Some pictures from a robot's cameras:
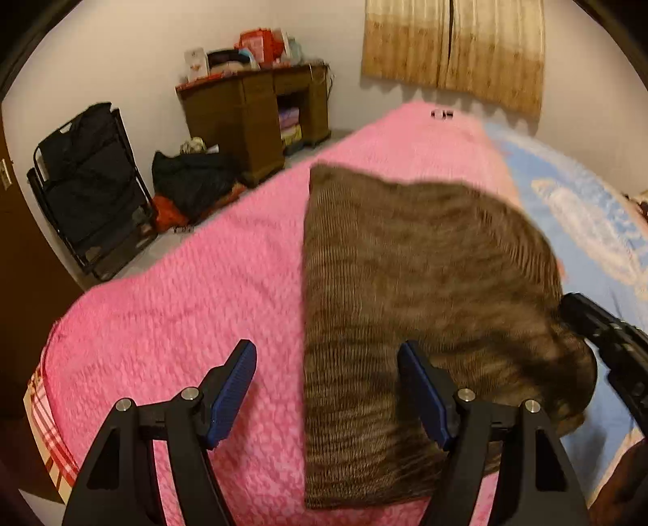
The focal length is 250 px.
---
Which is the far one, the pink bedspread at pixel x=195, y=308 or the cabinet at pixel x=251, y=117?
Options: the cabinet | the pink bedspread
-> the cabinet
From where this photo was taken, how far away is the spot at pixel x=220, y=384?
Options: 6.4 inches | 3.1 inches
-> 3.1 inches
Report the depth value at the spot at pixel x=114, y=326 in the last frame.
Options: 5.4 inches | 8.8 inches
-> 5.4 inches
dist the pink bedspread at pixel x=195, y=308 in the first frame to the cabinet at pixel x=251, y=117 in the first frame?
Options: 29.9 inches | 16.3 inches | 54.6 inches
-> 54.6 inches
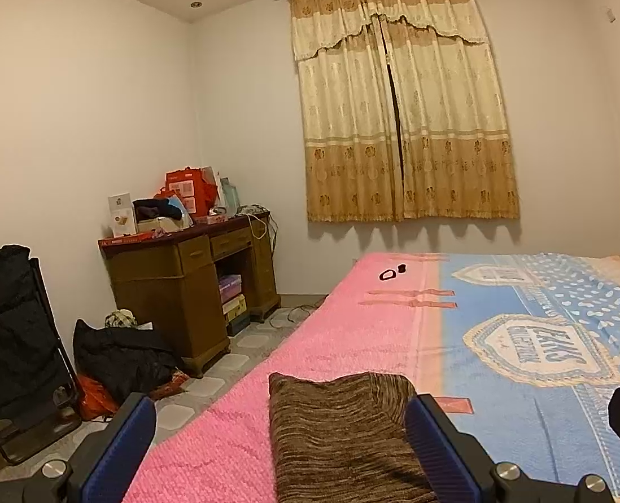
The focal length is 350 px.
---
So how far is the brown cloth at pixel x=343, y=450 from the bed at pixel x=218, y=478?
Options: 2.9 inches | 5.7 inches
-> 5.7 inches
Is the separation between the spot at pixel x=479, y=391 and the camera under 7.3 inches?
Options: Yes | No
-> No
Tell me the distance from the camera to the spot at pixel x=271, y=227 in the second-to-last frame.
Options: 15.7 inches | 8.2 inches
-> 8.2 inches
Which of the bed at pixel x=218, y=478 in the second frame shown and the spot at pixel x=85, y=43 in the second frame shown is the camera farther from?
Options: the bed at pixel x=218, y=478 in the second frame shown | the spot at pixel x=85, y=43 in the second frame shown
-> the spot at pixel x=85, y=43 in the second frame shown
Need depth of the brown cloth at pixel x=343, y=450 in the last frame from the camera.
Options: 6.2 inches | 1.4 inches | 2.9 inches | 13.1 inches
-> 13.1 inches
